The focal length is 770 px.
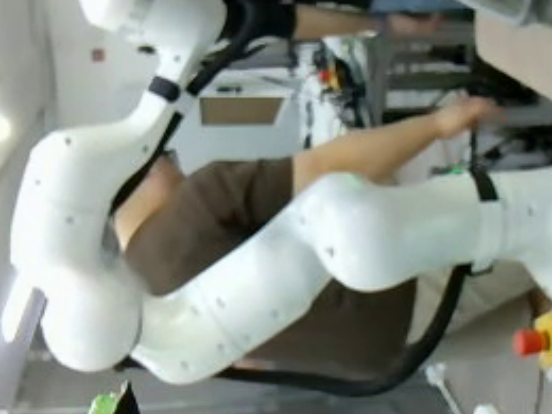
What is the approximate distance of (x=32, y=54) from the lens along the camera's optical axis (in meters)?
5.284

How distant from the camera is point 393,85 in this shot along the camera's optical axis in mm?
2530

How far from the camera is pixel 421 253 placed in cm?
87.1

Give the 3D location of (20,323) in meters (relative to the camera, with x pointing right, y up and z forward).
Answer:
(-1.481, -0.673, 4.294)

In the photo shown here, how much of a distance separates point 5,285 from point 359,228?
3.904 metres

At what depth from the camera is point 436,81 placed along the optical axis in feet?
8.405

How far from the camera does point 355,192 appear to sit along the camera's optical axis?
87.7cm

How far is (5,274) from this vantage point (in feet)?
14.316

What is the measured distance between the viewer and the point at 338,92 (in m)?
2.586

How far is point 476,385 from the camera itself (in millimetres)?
3741

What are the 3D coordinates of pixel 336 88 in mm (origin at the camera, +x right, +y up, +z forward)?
(201, 399, 2579)

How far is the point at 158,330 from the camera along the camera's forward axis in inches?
35.91

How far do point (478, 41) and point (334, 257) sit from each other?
1.242ft

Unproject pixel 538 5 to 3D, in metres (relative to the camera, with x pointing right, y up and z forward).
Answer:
(0.233, 0.181, 0.651)
